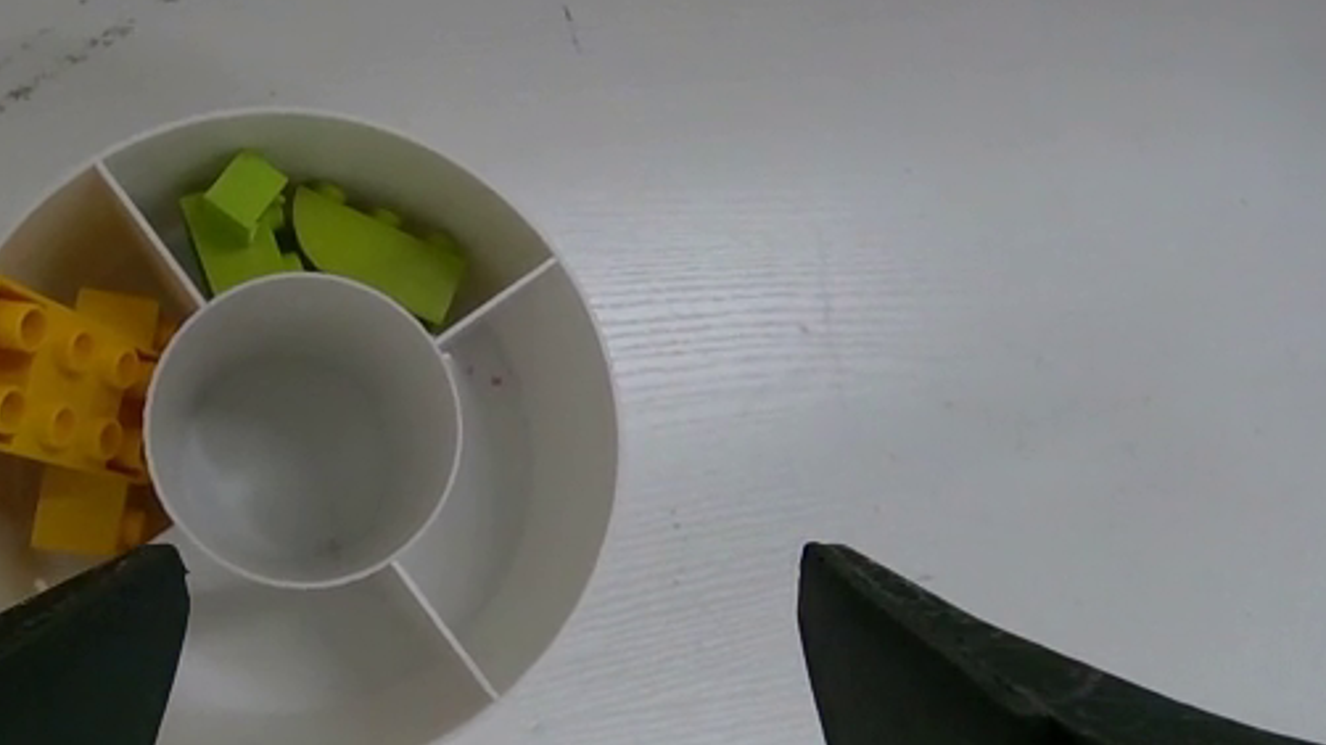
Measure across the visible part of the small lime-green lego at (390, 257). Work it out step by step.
Physical size: about 4.5 cm
Edge pixels: (294, 212), (456, 289)
Apparent size = sqrt((456 - 294)^2 + (289 - 212)^2) = 179 px
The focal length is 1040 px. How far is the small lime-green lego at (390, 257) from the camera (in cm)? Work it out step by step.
Distance = focal length * physical size / apparent size = 1040 * 4.5 / 179 = 26.1 cm
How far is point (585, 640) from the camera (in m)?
0.339
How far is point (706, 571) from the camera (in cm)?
35.1
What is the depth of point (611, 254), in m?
0.349
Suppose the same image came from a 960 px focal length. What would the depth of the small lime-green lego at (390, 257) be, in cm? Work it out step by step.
Distance = focal length * physical size / apparent size = 960 * 4.5 / 179 = 24.1 cm
